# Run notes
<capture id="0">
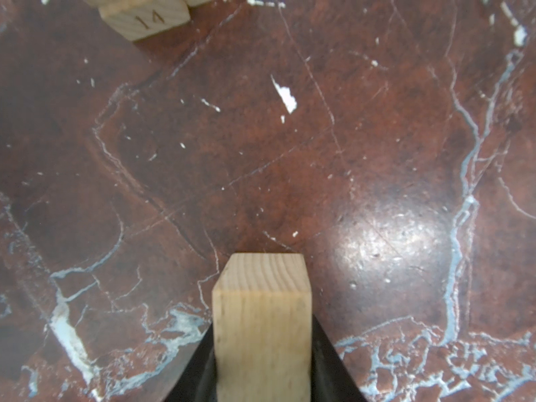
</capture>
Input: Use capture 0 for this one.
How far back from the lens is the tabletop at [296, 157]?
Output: roughly 0.087m
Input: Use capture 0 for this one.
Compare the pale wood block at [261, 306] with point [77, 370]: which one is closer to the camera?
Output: the pale wood block at [261, 306]
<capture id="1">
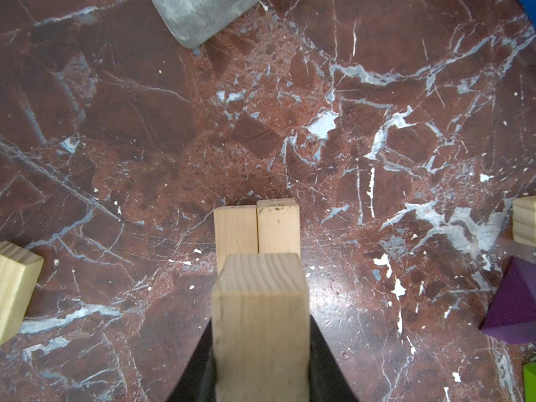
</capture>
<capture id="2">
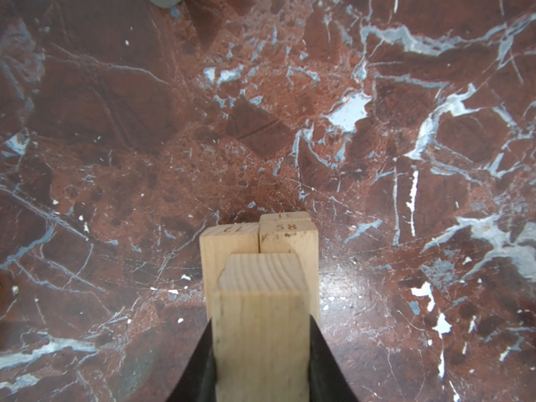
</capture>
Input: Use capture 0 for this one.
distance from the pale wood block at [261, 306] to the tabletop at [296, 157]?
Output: roughly 0.051m
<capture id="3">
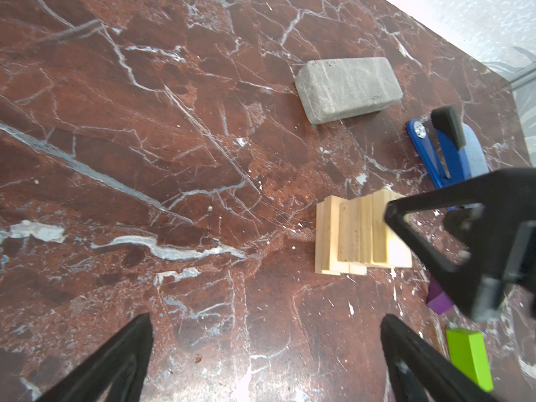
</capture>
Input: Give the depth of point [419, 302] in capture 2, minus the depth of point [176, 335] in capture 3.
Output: -0.062m
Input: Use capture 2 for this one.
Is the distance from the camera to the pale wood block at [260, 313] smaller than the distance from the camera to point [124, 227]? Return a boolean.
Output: true
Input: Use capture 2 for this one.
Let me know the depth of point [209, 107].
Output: roughly 0.114m
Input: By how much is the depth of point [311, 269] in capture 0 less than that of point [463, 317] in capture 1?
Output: 0.075m
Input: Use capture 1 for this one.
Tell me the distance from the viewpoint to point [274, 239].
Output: roughly 0.132m
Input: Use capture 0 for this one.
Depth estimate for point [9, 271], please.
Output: roughly 0.103m
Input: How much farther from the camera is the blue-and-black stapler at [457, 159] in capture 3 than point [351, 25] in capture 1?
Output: 0.193m
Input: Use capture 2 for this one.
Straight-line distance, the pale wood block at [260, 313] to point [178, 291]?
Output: roughly 0.084m
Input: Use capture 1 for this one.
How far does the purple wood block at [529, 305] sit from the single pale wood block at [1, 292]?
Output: roughly 0.349m
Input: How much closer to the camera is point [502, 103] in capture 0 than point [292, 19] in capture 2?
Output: 0.026m
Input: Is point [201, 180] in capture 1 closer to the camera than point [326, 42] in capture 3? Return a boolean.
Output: true
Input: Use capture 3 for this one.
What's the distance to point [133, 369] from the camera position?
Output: roughly 0.084m
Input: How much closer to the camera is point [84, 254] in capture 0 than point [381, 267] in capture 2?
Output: 0.025m
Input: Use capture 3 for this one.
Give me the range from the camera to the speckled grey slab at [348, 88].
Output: roughly 0.289m
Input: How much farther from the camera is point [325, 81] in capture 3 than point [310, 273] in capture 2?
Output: 0.179m
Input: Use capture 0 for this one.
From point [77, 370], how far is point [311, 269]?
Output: roughly 0.121m
